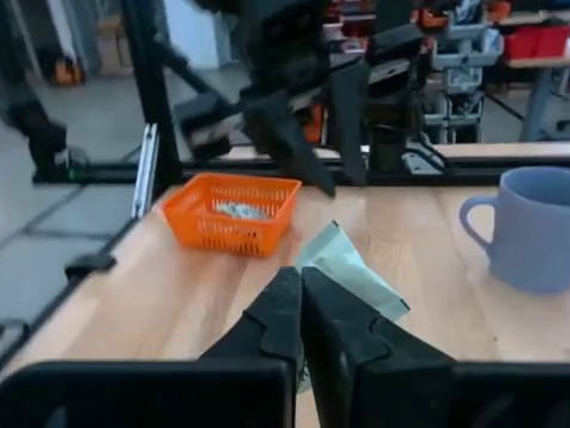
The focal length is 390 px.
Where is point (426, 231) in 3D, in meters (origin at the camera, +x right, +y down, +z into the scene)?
(0.174, 0.021, 0.486)

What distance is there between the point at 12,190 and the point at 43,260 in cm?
121.2

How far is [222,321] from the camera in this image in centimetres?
36.4

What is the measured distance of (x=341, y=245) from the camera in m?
0.120

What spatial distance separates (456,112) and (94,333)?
2118 mm

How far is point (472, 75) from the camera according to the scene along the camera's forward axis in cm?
191.1

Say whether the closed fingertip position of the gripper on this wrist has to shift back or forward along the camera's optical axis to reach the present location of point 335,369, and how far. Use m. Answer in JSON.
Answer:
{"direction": "back", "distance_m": 0.038}

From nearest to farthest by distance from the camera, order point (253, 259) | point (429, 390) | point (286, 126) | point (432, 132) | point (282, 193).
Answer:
point (429, 390) < point (286, 126) < point (253, 259) < point (282, 193) < point (432, 132)

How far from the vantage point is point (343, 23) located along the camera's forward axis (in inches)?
82.12

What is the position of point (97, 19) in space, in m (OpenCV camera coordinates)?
(-2.603, -2.702, 5.170)

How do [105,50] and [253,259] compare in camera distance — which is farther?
[105,50]

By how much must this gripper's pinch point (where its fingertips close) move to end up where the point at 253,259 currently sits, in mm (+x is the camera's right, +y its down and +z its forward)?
(-41, 34, 341)

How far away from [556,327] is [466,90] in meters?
1.875

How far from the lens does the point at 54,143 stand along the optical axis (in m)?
0.672

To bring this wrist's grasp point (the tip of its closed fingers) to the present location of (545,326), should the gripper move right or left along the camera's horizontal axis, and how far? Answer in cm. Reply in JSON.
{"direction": "right", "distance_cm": 22.1}

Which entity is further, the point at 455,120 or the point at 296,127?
the point at 455,120

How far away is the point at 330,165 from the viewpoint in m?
0.634

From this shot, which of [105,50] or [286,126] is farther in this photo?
[105,50]

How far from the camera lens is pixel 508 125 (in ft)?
10.145

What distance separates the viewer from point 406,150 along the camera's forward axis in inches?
23.04

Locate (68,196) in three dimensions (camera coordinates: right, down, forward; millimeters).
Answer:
(-1531, -122, 2612)

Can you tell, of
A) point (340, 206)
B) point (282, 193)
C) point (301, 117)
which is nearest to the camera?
point (301, 117)

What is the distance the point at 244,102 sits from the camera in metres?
0.260

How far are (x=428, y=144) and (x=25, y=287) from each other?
6.205 feet

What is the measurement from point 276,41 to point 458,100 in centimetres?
203.6

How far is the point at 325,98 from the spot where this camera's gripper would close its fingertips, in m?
0.196

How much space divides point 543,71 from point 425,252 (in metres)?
2.233
